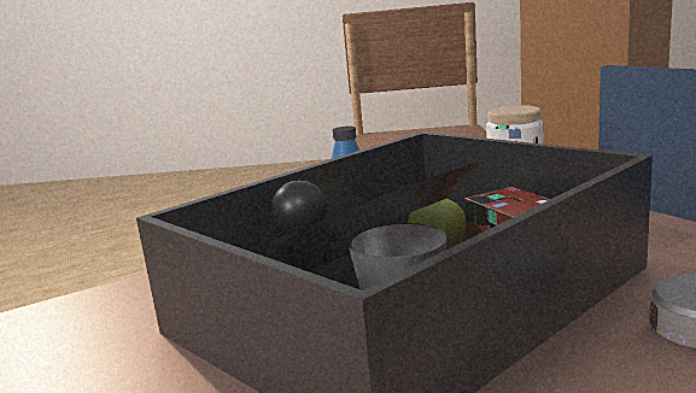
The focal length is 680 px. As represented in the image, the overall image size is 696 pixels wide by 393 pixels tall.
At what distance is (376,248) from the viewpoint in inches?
25.10

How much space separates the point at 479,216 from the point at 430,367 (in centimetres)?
27.6

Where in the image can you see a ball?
(298, 205)

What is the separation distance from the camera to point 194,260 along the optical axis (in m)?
0.565

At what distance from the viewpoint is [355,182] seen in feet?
2.628

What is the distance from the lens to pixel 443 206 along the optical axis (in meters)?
0.745

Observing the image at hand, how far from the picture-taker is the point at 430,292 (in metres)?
0.458

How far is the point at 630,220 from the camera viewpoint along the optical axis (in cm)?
65.5

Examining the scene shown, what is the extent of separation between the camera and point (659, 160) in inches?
43.83

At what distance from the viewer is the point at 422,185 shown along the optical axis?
21.25 inches

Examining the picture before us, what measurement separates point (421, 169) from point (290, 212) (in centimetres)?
26.9

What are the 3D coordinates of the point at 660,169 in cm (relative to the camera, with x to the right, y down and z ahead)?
(51.4, -4.4, 111.5)

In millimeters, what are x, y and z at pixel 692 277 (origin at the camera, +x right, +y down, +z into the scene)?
(302, 71, 589)

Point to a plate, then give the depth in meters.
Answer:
(375, 211), 0.548 meters

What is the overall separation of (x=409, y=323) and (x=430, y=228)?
18.7 cm
